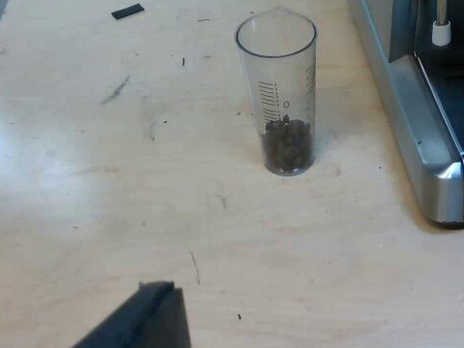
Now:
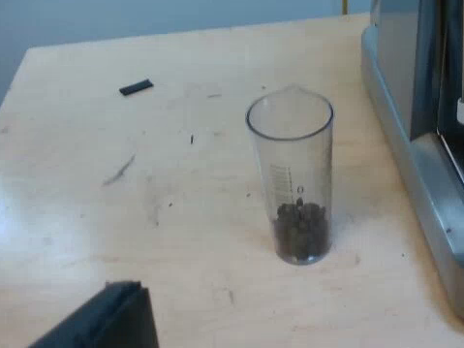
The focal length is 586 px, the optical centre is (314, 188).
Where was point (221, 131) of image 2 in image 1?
[211, 54]
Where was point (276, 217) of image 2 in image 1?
[264, 132]
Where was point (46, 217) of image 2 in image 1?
[49, 132]
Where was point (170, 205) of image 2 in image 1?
[165, 122]
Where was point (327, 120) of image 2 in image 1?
[311, 39]
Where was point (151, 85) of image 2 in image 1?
[143, 9]
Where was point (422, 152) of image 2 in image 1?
[400, 73]
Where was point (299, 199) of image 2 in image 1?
[286, 116]
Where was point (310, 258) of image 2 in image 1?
[295, 169]
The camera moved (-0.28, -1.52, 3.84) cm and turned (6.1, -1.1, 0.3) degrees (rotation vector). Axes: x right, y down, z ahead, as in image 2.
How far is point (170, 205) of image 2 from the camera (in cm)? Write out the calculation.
Match in image 1: (165, 122)
Lens distortion: small
Corrected for the turn = (165, 122) rotated by (-6.1, 1.1, -0.3) degrees = (178, 186)
Parallax in y = 186 − 205 = -19 px
Pixels from centre = 186 − 188 = -2 px
Depth = (focal length × move down − pixels from centre × move ahead) ÷ parallax = (586 × (-1.52) − (-2) × 3.84) ÷ (-19) = (-890.72 − (-7.68)) ÷ (-19) = -883.04 ÷ (-19) = 46.5 cm
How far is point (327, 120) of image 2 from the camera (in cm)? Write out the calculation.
Match in image 1: (311, 39)
Lens distortion: small
Corrected for the turn = (311, 39) rotated by (-6.1, 1.1, -0.3) degrees = (322, 104)
Parallax in y = 104 − 120 = -16 px
Pixels from centre = 104 − 188 = -84 px
Depth = (focal length × move down − pixels from centre × move ahead) ÷ parallax = (586 × (-1.52) − (-84) × 3.84) ÷ (-16) = (-890.72 − (-322.56)) ÷ (-16) = -568.16 ÷ (-16) = 35.5 cm
